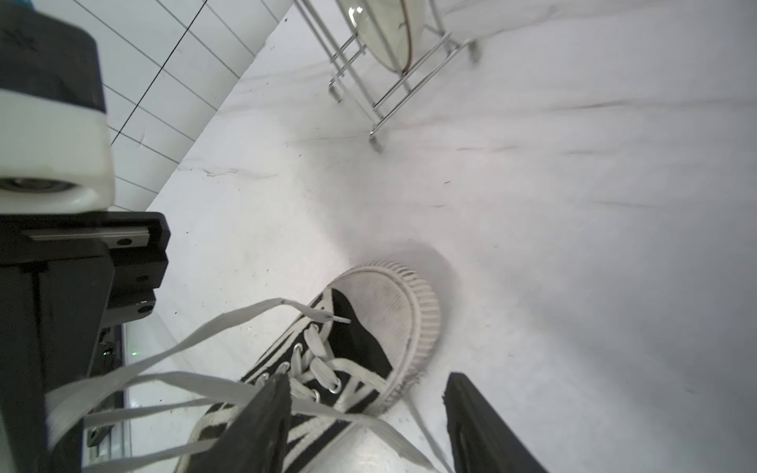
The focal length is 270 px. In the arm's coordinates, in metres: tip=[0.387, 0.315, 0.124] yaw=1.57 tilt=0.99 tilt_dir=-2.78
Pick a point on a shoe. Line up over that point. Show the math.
Shoe: pixel (351, 365)
Where the gripper would land: (442, 379)
Error right in the image ≈ -0.048 m
Error up in the image ≈ 0.008 m
Image right, in the arm's axes = (cos(yaw), sin(yaw)) = (cos(1.57), sin(1.57)) = (0.001, 1.000)
Image up, in the arm's axes = (-sin(yaw), cos(yaw)) = (-1.000, 0.001)
Move = error right · image right + error up · image up = -0.048 · (0.001, 1.000) + 0.008 · (-1.000, 0.001) = (-0.008, -0.048) m
Target = tip + move = (0.387, 0.315) + (-0.008, -0.048) = (0.379, 0.267) m
Length of the move = √((-0.008)² + (-0.048)²) = 0.049 m
Lined up to begin with (within 0.02 m)? 0.049 ≥ 0.02, so no
